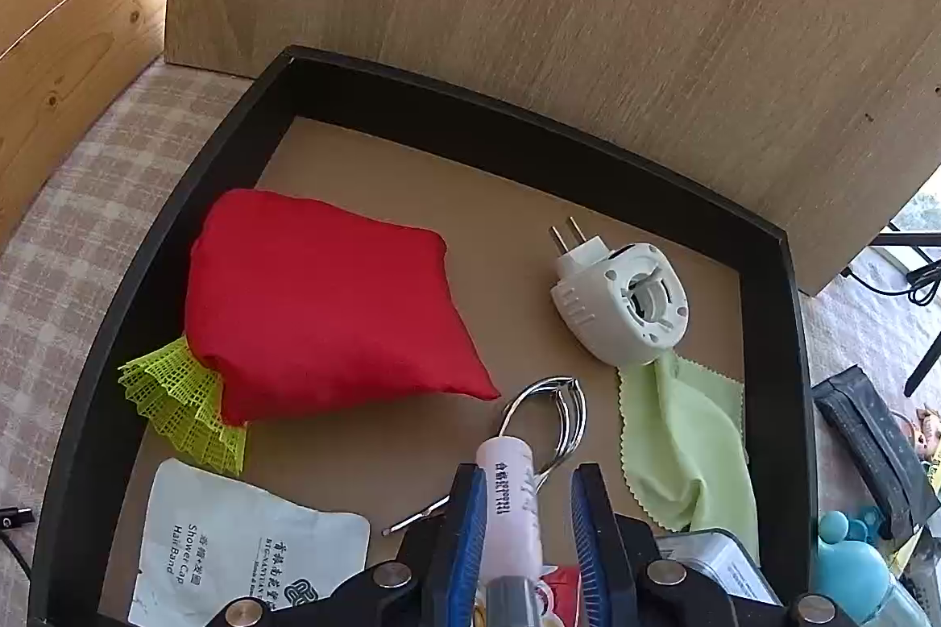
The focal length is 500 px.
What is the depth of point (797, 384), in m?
0.27
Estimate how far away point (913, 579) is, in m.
0.29
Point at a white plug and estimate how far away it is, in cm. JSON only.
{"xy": [622, 302], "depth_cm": 22.7}
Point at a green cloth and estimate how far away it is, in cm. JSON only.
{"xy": [687, 438], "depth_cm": 24.3}
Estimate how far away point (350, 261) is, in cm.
19.2
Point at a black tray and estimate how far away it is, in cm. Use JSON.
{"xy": [159, 252], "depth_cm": 16.2}
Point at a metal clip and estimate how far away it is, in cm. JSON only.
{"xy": [550, 418], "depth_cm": 24.6}
